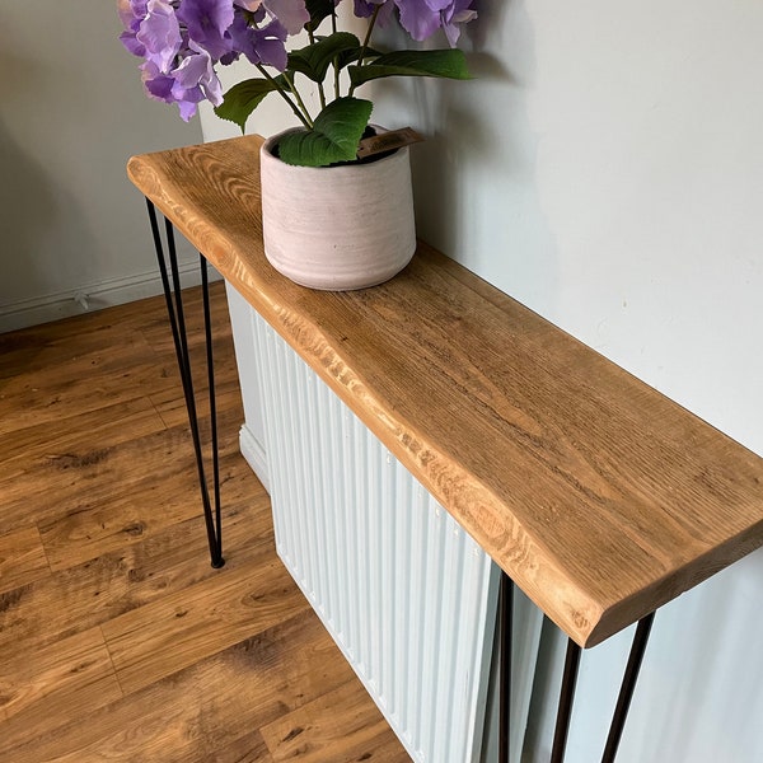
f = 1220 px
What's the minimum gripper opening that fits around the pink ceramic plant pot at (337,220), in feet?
0.5 feet
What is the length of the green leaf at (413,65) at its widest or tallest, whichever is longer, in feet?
0.4 feet
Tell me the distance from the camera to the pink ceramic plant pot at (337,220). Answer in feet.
4.2 feet
